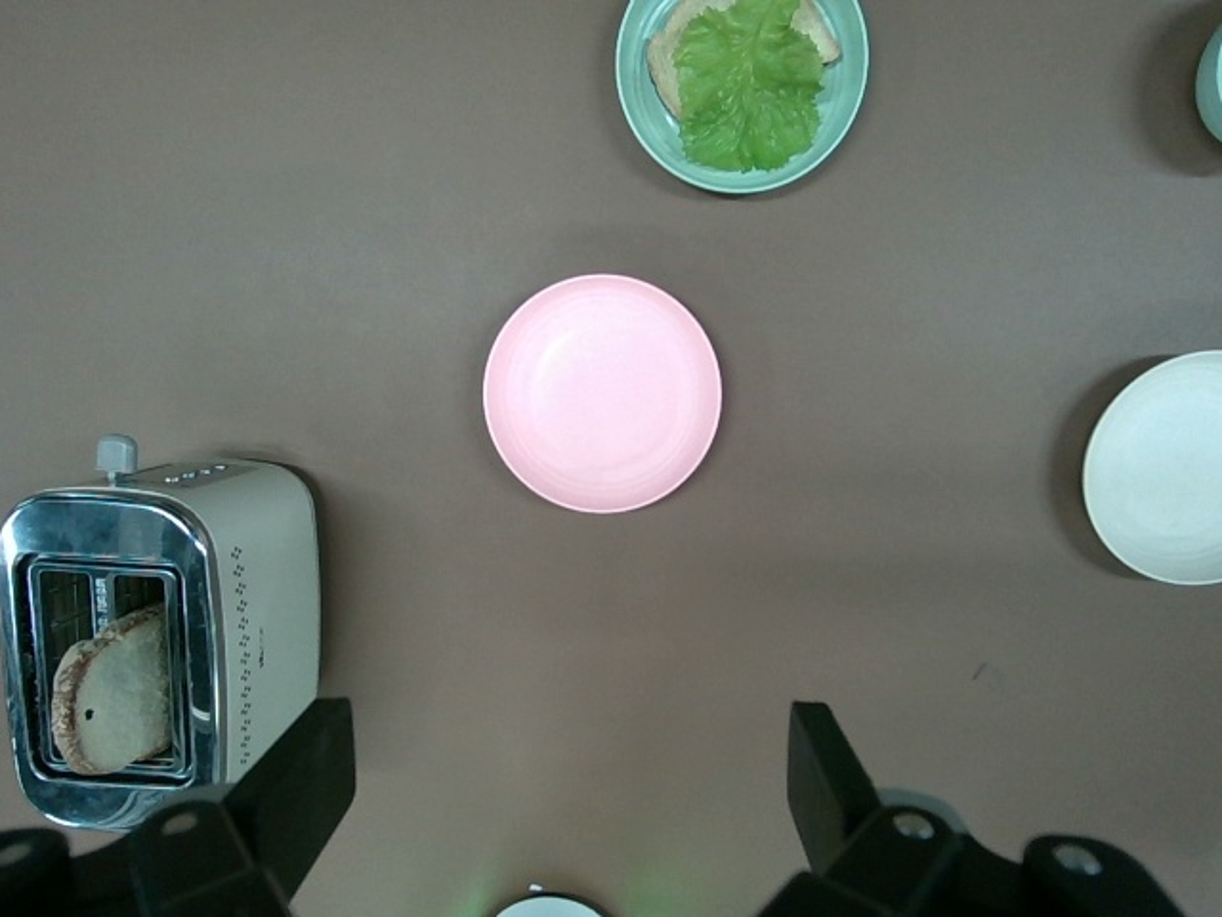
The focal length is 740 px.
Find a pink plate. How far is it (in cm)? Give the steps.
Location: (600, 377)
Opposite edges: (484, 394), (720, 394)
Span in pixels = 720 - 484 = 236 px
Real span ≈ 20.2 cm
Distance = focal length * real span / span in pixels = 740 * 20.2 / 236 = 63.3 cm
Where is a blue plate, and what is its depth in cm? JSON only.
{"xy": [652, 123], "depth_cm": 59.8}
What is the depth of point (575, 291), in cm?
62.3
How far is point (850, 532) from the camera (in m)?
0.651
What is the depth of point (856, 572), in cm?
65.6
